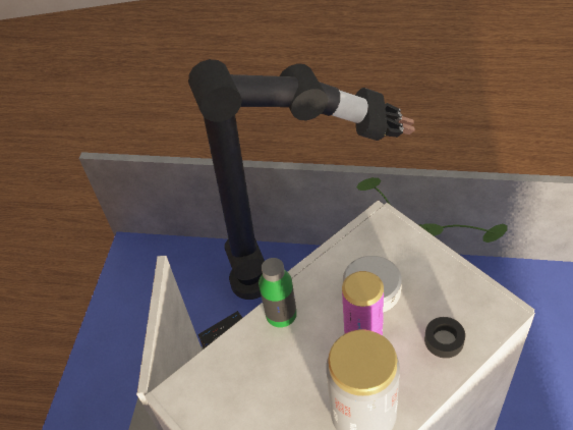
Question: Depth estimate for the bottle at (277, 293), please.
Answer: About 951 millimeters.

Question: Depth estimate for the can at (362, 302), please.
Answer: About 875 millimeters.

Question: Depth estimate for the jar at (362, 385), please.
Answer: About 785 millimeters.

Question: Depth estimate for the spot at (343, 408), please.
Answer: About 826 millimeters.

